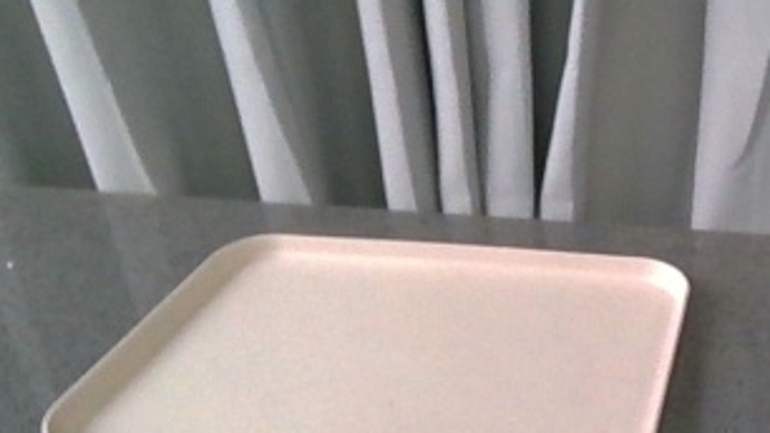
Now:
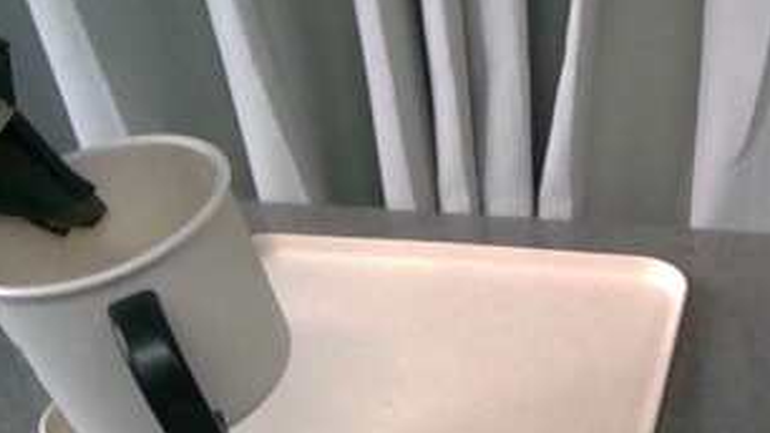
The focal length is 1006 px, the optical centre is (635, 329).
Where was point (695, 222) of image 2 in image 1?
[697, 224]
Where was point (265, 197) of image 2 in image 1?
[267, 197]
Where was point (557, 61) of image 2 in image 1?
[559, 63]
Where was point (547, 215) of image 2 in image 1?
[548, 216]
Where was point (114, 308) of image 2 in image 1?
moved
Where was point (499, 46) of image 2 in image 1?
[501, 47]
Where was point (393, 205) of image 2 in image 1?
[395, 205]
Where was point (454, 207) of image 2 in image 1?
[455, 208]
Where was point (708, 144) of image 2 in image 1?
[710, 146]
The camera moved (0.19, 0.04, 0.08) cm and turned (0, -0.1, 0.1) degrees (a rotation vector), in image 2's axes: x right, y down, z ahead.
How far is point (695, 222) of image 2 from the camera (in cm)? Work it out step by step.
In image 1: (697, 224)
Lens distortion: small
Without the rotation = (697, 224) rotated by (0, 0.1, -0.1) degrees = (699, 224)
Shift in x = 699 − 695 = 4 px, too small to triangulate
Estimated depth ≈ 68.7 cm
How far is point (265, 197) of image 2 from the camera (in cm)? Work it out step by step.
In image 1: (267, 197)
Lens distortion: small
Without the rotation = (267, 197) rotated by (0, 0.1, -0.1) degrees = (269, 198)
Shift in x = 269 − 265 = 4 px, too small to triangulate
Estimated depth ≈ 75.1 cm
